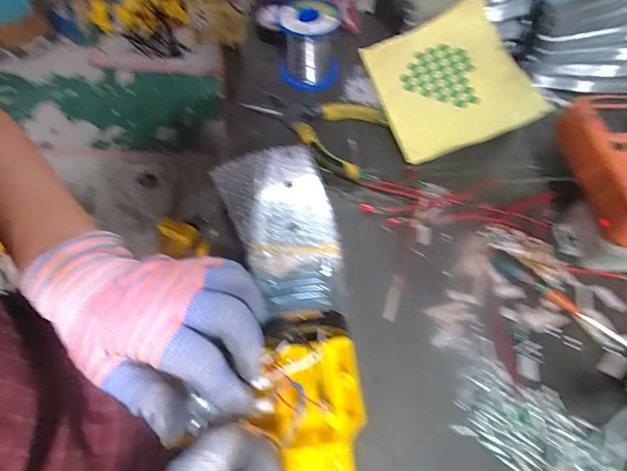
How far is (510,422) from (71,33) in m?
2.496

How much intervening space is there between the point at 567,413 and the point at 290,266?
208 mm

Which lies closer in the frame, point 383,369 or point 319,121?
point 383,369

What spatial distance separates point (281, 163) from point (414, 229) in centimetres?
13.4

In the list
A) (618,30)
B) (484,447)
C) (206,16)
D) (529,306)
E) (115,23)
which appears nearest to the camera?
(484,447)

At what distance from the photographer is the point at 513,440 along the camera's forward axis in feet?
0.736

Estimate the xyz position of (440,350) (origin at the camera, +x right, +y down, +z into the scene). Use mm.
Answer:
(91, 82, 253)

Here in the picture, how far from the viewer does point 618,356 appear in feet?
0.821

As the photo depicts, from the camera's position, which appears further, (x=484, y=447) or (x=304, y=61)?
(x=304, y=61)

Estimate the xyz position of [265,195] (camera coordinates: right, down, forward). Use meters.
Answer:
(-0.042, -0.035, 0.307)

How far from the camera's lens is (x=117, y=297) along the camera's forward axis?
0.655 feet

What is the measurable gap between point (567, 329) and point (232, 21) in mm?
1129

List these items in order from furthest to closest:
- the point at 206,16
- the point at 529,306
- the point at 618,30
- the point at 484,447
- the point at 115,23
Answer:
the point at 115,23 → the point at 206,16 → the point at 618,30 → the point at 529,306 → the point at 484,447

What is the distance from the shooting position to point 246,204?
0.989ft

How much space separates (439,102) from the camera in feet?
1.143

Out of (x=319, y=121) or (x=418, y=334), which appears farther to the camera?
(x=319, y=121)

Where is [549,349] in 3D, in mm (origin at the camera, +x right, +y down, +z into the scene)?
(169, 82, 253)

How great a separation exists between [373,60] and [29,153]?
13.27 inches

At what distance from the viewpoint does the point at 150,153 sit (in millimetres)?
1411

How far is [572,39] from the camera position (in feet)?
1.175

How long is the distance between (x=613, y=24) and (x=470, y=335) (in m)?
0.333

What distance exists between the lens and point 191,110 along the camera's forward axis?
1588mm

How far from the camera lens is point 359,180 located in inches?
12.94
